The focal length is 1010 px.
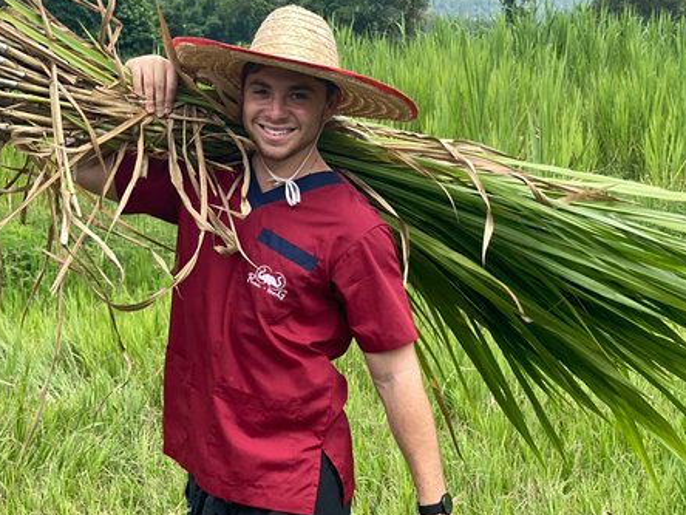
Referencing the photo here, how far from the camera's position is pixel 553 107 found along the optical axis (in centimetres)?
665

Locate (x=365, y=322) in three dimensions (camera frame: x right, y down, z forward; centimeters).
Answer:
(4, 11, 165)

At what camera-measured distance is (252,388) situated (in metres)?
1.68

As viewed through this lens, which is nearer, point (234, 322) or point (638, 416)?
point (234, 322)

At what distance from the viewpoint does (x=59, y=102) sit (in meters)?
1.71

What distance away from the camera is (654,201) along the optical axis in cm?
565

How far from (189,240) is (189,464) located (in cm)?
40

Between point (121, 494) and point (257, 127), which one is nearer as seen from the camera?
point (257, 127)

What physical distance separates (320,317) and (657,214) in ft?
2.49

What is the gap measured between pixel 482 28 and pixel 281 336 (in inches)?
320

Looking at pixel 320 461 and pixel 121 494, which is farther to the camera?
pixel 121 494

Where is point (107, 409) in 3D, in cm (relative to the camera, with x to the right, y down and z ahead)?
(-78, 50, 332)

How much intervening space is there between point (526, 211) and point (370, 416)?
1.49 meters

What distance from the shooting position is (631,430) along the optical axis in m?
2.09

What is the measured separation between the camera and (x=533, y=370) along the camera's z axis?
210 centimetres

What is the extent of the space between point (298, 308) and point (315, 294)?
0.12 ft

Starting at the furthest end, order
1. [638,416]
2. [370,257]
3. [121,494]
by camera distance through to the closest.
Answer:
[121,494] → [638,416] → [370,257]

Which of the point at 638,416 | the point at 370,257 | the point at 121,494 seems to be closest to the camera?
the point at 370,257

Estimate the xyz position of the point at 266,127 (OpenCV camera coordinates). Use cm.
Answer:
(-13, -22, 168)

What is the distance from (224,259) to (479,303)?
0.59 metres

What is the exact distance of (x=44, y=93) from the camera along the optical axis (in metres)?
1.78

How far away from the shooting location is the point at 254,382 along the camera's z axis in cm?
168

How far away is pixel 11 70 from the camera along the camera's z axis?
5.77ft
